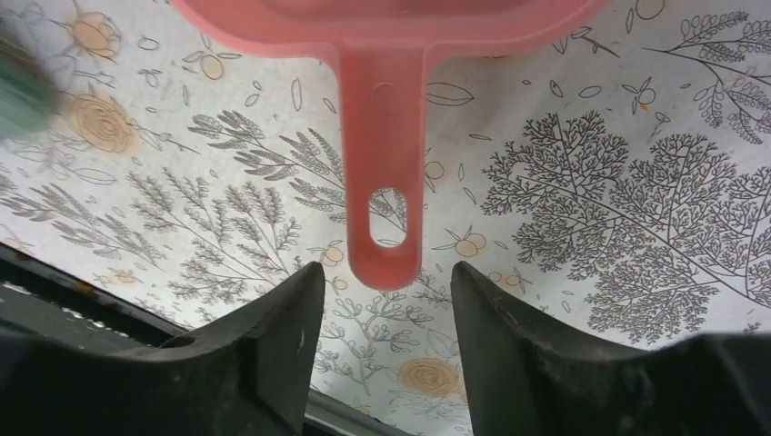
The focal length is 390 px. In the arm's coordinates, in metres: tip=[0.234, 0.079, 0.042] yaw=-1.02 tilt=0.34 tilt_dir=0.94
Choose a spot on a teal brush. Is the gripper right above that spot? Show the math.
Teal brush: at (27, 93)
Going straight down, the gripper lands at: (387, 270)
Error right in the picture ≈ -0.162 m
Error up in the picture ≈ 0.054 m
Picture right, in the arm's axes = (cos(yaw), sin(yaw)) = (cos(-1.02), sin(-1.02)) = (0.523, -0.852)
Picture up, in the arm's axes = (-sin(yaw), cos(yaw)) = (0.852, 0.523)
Move = error right × picture right + error up × picture up = -0.162 × (0.523, -0.852) + 0.054 × (0.852, 0.523) = (-0.039, 0.166) m
Target = tip + move = (0.234, 0.079) + (-0.039, 0.166) = (0.195, 0.245) m
Length of the move = √((-0.039)² + 0.166²) = 0.171 m
Lined up (within 0.02 m)? 0.171 ≥ 0.02, so no
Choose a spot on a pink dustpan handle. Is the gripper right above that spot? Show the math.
Pink dustpan handle: at (381, 73)
Going straight down, the gripper lands at: (387, 270)
Error right in the picture ≈ -0.002 m
Error up in the picture ≈ 0.072 m
Picture right, in the arm's axes = (cos(yaw), sin(yaw)) = (cos(-1.02), sin(-1.02)) = (0.523, -0.852)
Picture up, in the arm's axes = (-sin(yaw), cos(yaw)) = (0.852, 0.523)
Move = error right × picture right + error up × picture up = -0.002 × (0.523, -0.852) + 0.072 × (0.852, 0.523) = (0.060, 0.039) m
Target = tip + move = (0.234, 0.079) + (0.060, 0.039) = (0.294, 0.118) m
Length of the move = √(0.060² + 0.039²) = 0.072 m
Lined up (within 0.02 m)? 0.072 ≥ 0.02, so no
